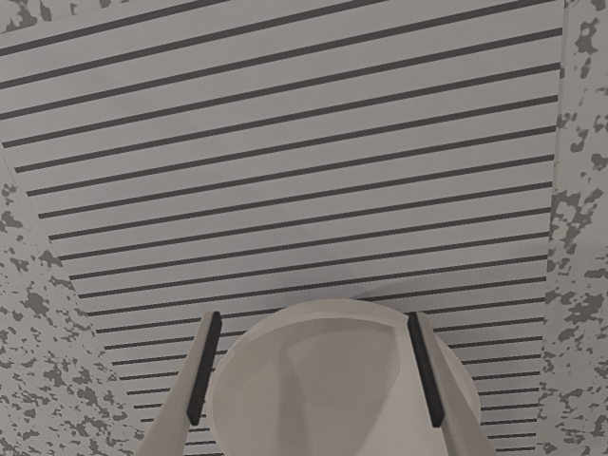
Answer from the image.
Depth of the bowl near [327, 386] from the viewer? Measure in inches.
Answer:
8 in
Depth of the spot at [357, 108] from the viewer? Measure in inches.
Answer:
6 in
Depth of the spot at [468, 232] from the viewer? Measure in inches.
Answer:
6 in
